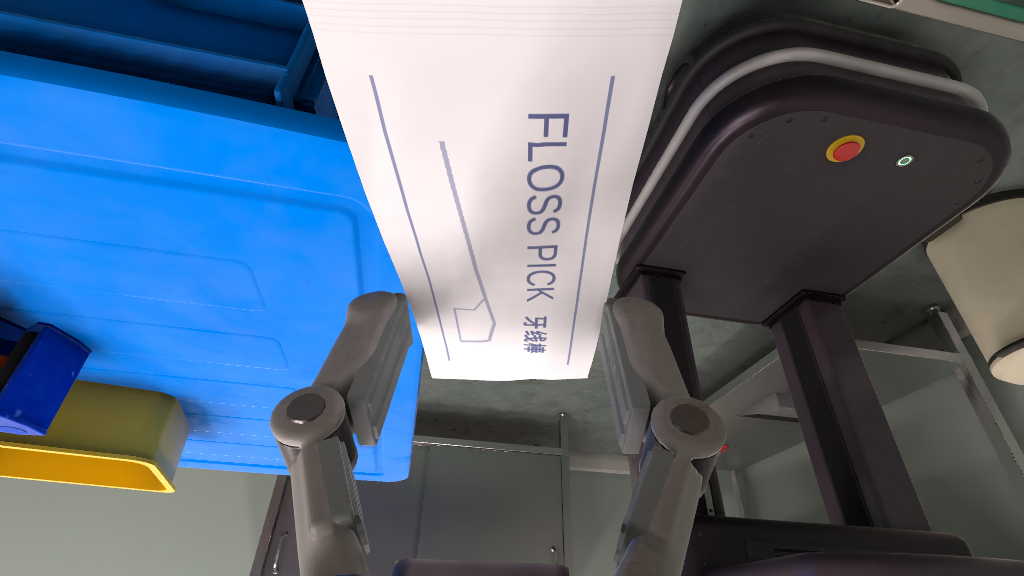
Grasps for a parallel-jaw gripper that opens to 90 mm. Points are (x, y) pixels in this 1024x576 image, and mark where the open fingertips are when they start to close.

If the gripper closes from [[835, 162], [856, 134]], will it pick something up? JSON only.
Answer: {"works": true}

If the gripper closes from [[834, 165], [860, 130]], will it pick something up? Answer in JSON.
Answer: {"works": true}

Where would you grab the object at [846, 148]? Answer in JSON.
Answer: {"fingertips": [[823, 160], [868, 138]]}

